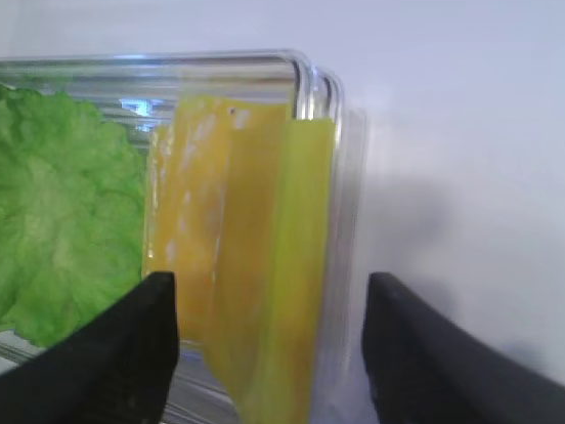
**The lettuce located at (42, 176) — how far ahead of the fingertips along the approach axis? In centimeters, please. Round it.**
13 centimeters.

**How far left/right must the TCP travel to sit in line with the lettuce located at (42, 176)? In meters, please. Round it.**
Left: 0.11 meters.

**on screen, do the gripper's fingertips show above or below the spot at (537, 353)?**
Above.

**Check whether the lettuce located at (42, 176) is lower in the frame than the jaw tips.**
No.

